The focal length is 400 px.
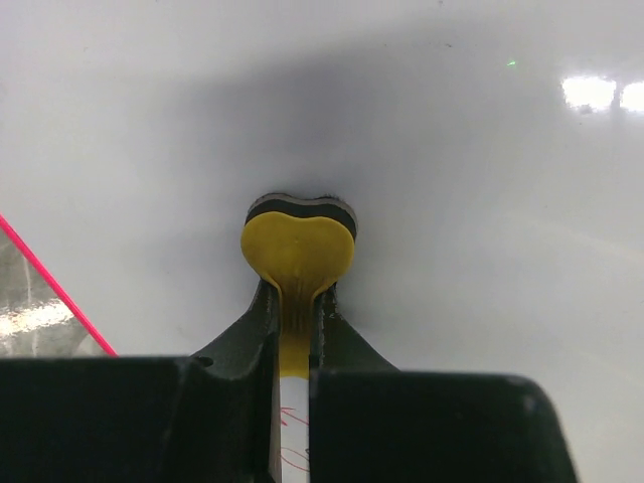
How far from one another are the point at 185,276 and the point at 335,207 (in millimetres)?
76

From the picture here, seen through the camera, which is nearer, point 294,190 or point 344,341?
point 344,341

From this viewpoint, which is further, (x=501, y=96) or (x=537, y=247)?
(x=537, y=247)

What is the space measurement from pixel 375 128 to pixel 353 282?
6.3 cm

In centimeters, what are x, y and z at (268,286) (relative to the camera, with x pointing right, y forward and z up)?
(-1.7, 13.0, -1.4)

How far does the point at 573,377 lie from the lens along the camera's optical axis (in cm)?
17.4

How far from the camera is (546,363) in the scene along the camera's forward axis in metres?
0.17

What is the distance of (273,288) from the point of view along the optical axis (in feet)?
0.42

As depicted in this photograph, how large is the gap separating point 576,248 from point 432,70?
8.5 centimetres

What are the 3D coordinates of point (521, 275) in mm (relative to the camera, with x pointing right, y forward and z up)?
(79, 153, -12)

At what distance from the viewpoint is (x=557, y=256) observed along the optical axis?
147 mm

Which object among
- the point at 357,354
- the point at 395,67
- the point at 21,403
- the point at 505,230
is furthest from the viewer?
the point at 505,230

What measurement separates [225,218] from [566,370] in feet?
0.53

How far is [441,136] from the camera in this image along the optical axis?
0.430 ft

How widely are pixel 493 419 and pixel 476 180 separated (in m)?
0.12

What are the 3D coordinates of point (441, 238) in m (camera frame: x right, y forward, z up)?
(0.046, 0.150, 0.002)

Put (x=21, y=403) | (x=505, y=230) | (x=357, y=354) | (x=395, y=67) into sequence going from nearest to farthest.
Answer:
(x=21, y=403) → (x=357, y=354) → (x=395, y=67) → (x=505, y=230)

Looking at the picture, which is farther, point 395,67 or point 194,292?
point 194,292

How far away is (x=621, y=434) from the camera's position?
0.18 m

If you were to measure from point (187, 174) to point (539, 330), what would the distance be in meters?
0.16

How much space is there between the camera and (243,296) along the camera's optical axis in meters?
0.17

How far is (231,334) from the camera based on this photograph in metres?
0.10

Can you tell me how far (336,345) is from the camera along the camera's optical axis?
0.09 meters
